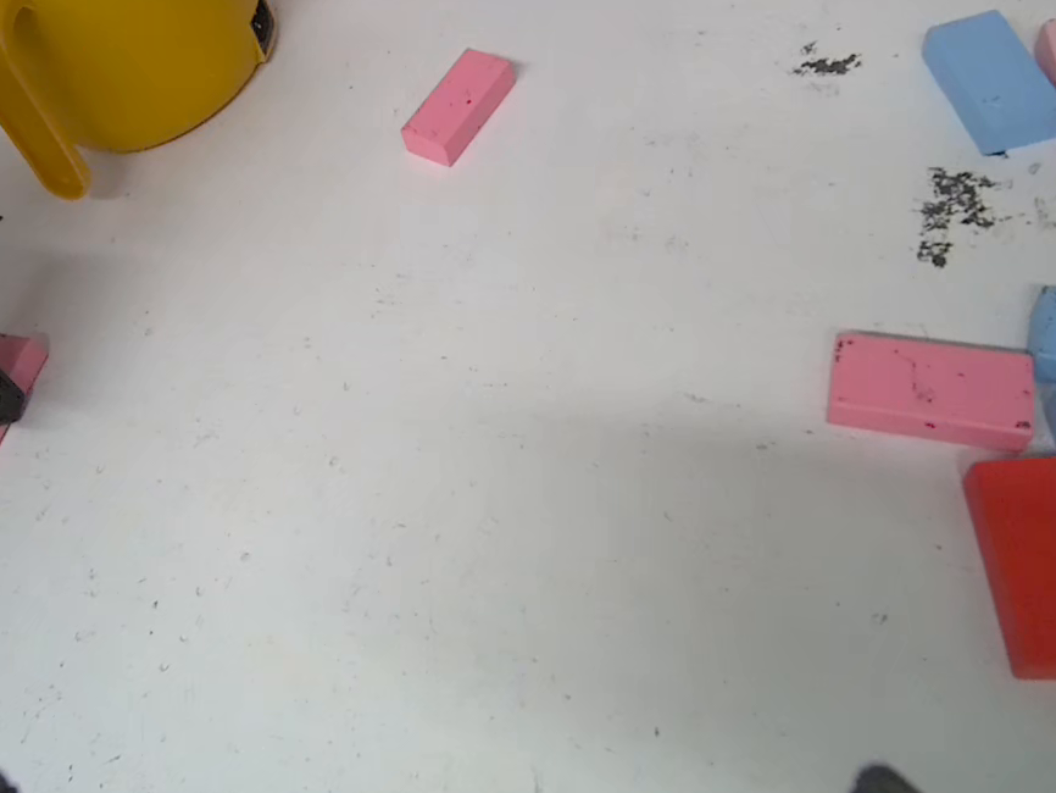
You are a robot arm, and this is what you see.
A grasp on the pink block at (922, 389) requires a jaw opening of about 3.2 cm.
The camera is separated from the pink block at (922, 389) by 28.2 cm.
